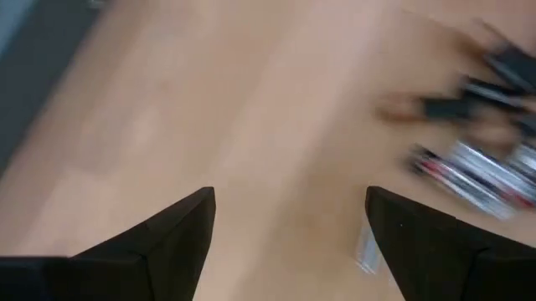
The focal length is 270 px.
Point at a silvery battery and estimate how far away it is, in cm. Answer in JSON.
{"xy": [505, 180], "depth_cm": 13.6}
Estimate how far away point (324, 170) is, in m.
0.158
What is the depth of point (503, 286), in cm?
5.3
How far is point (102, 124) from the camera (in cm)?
17.9
